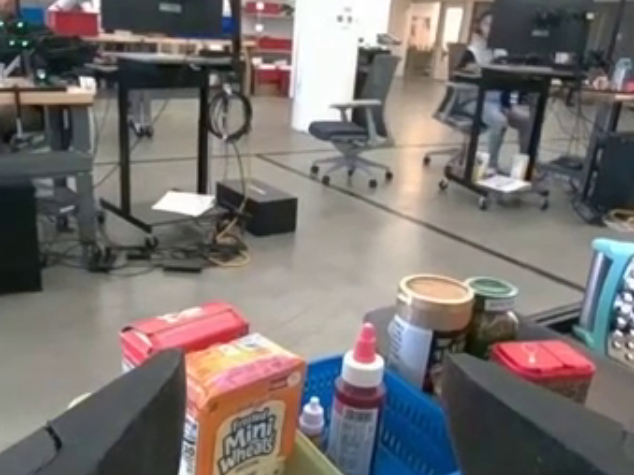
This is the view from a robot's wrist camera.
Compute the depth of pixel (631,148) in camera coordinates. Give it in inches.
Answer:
Around 155.3 inches
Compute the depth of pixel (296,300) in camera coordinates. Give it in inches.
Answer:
Around 105.6 inches
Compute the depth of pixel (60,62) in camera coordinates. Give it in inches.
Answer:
Around 110.6 inches
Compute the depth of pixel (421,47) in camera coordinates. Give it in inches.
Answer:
Around 225.9 inches
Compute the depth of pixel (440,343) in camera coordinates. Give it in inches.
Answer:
Around 18.8 inches
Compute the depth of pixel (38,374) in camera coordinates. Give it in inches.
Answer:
Around 76.9 inches
